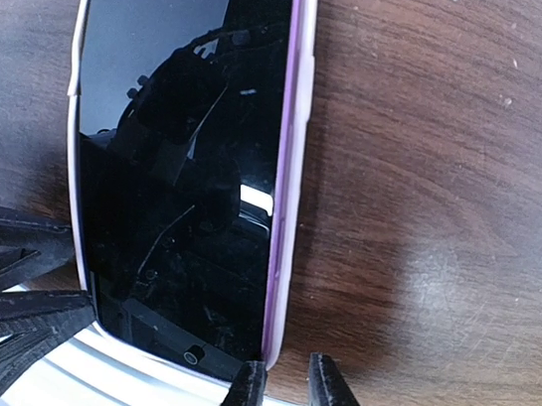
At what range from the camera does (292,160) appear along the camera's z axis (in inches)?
3.29

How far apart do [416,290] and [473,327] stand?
2.9 cm

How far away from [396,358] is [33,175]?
158 millimetres

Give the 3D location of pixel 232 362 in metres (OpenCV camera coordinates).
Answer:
(-0.013, 0.052, 0.101)

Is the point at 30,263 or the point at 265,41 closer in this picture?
the point at 265,41

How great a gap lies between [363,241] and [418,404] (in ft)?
0.250

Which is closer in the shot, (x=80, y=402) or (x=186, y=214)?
(x=186, y=214)

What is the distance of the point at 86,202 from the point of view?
10.0 centimetres

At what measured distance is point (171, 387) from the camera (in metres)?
0.127

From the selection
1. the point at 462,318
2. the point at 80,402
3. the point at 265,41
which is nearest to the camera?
the point at 265,41

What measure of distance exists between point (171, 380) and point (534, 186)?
0.507ft

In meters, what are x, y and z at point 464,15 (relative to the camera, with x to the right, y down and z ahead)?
(0.057, -0.055, 0.077)

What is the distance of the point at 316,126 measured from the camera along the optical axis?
0.305ft

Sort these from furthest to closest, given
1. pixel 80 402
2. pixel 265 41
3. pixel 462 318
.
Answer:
1. pixel 80 402
2. pixel 462 318
3. pixel 265 41

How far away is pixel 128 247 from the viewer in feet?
0.327

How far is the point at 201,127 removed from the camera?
0.281 ft

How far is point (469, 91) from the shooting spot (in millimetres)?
82

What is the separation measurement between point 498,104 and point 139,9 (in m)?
0.110

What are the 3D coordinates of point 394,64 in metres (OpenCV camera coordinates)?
(0.035, -0.039, 0.085)

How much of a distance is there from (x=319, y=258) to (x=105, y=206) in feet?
0.226

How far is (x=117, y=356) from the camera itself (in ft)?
0.423

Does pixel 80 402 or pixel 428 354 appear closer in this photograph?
pixel 428 354

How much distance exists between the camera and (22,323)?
7.4 cm
